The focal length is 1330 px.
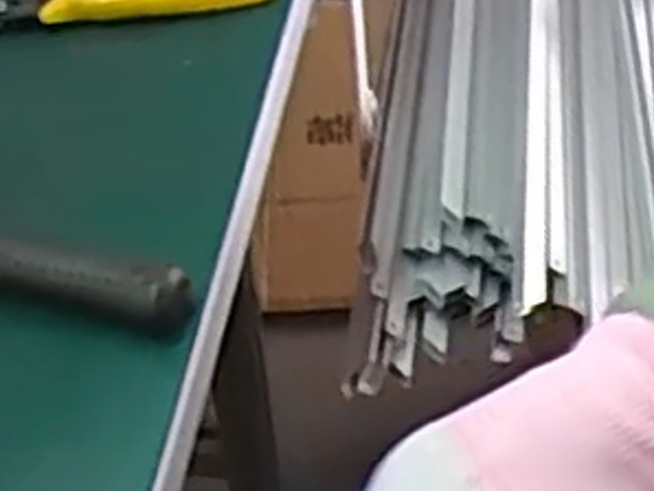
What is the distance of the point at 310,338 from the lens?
4.619 feet

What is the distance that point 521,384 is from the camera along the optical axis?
1.028 ft

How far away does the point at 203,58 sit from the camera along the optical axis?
20.68 inches

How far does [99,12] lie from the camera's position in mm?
526

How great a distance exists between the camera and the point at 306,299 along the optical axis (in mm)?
1433

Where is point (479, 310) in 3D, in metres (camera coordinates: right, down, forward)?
(0.075, 0.032, 0.648)

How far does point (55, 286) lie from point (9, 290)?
0.017m

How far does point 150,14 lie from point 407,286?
19.4 centimetres

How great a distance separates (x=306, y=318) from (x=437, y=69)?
27.33 inches

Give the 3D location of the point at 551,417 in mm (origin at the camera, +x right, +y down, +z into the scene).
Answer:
(51, 39, 297)

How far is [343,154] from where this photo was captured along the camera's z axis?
1.608m

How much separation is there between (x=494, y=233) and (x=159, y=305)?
0.270 metres

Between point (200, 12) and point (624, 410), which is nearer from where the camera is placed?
point (624, 410)

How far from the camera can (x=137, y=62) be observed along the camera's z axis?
0.522m

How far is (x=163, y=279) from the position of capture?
407 mm

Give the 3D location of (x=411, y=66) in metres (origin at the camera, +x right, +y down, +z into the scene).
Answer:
(0.047, -0.099, 0.749)

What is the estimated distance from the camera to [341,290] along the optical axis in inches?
56.78

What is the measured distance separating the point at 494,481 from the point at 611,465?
26 millimetres

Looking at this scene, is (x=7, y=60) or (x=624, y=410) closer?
(x=624, y=410)

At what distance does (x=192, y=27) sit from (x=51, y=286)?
160 millimetres
